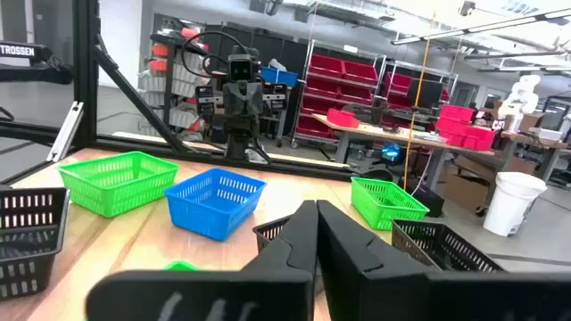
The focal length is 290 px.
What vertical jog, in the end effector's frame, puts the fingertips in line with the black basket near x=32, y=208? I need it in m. 0.124 m down.
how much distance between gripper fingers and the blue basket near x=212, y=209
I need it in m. 0.313 m.
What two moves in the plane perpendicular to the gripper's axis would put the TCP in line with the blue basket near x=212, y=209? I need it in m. 0.113 m left / 0.144 m down.
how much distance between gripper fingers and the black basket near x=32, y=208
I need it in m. 0.418 m.
